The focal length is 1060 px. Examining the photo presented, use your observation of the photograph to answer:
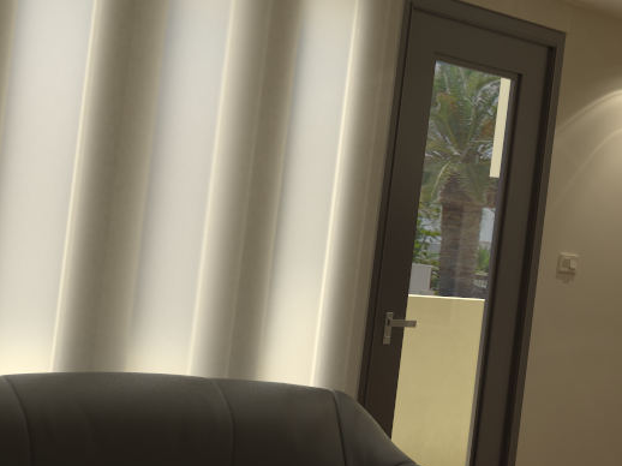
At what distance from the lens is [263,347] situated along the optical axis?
13.0 feet

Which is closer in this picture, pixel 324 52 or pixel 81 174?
pixel 81 174

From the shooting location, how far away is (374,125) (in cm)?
422

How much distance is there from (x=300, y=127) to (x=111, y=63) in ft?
2.69

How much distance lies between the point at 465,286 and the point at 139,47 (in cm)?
191

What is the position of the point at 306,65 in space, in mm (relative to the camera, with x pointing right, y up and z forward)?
(-17, 629, 3990)

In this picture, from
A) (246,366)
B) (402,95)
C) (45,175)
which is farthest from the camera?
(402,95)

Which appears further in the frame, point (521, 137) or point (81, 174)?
point (521, 137)

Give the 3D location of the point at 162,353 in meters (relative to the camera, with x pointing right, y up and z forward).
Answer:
(-0.52, -0.42, 3.71)

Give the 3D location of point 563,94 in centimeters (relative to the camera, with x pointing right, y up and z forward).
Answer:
(115, 64, 492)

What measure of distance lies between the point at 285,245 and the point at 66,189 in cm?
92

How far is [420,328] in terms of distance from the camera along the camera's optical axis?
4.57 metres

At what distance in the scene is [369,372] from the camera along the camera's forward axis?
14.2 feet

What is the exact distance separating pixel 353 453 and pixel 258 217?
91 cm

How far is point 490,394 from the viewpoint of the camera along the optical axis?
15.8 feet

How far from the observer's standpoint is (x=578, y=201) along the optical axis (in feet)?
16.6

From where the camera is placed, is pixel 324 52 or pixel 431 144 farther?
pixel 431 144

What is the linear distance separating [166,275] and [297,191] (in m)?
0.63

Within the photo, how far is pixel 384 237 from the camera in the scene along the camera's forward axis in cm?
432

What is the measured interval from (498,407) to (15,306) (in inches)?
94.3

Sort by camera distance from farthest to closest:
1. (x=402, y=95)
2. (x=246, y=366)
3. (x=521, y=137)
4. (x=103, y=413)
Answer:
(x=521, y=137) > (x=402, y=95) > (x=246, y=366) > (x=103, y=413)

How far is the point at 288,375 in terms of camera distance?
406 cm

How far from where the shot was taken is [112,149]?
3.52 metres
